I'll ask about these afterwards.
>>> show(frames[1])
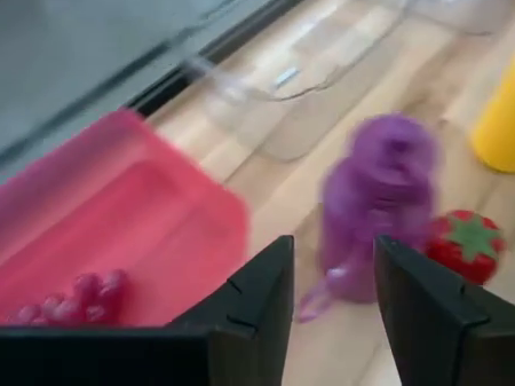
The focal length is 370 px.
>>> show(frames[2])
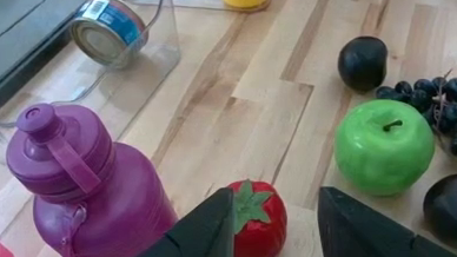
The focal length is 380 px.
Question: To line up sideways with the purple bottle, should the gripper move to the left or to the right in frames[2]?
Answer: Left

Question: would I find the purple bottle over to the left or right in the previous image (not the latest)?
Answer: Right

